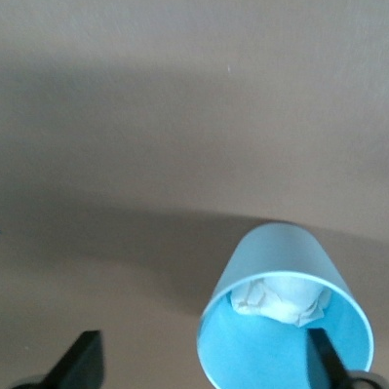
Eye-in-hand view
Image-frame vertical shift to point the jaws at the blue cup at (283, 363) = down
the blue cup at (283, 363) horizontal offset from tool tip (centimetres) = right 3.9
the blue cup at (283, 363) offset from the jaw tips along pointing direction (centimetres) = 3.0
